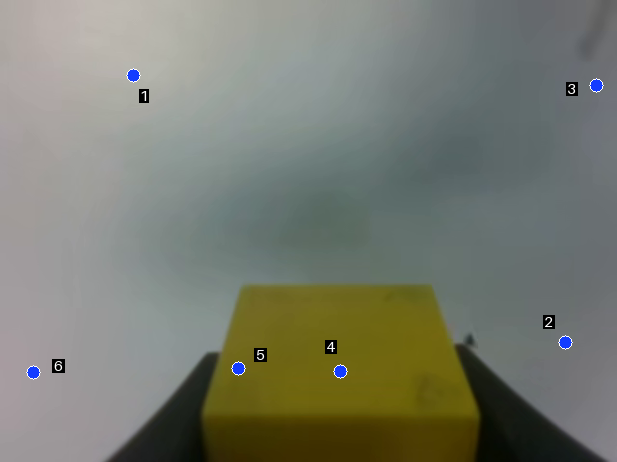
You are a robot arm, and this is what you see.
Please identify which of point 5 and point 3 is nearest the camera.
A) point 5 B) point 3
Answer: A) point 5
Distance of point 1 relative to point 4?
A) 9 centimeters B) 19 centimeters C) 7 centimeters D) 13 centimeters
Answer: A) 9 centimeters
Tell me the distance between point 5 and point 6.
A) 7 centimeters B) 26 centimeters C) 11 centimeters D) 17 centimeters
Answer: C) 11 centimeters
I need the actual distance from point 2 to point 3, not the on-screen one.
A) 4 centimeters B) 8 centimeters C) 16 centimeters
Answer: B) 8 centimeters
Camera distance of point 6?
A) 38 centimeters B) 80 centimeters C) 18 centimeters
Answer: C) 18 centimeters
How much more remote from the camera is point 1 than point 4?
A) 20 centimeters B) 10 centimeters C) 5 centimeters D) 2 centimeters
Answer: C) 5 centimeters
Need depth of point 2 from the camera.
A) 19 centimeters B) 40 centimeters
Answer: A) 19 centimeters
